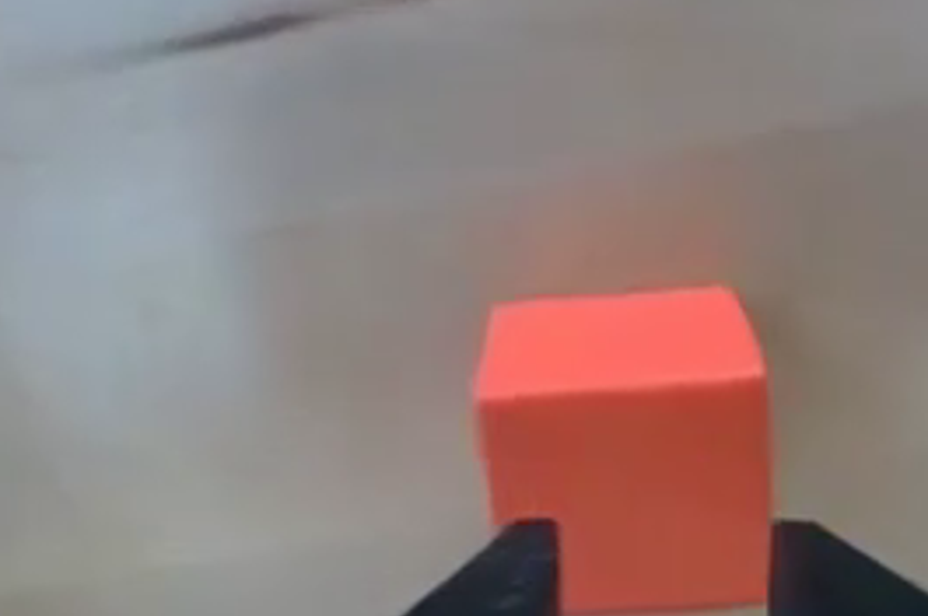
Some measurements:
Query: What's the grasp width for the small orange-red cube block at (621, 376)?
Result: Roughly 1.1 inches.
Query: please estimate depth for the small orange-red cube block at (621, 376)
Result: Depth: 4.6 inches.
